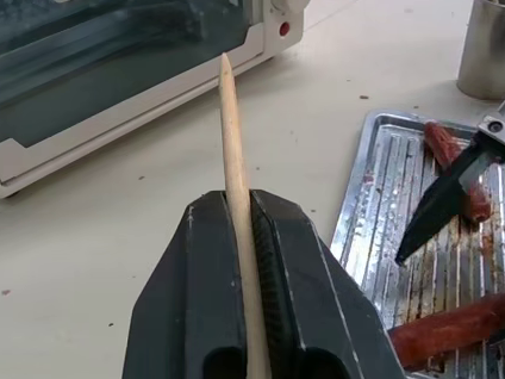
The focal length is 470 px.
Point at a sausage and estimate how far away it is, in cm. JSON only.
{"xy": [430, 336], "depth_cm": 22.4}
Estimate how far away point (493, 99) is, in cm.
39.2
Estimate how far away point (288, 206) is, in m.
0.084
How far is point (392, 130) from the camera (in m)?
0.367
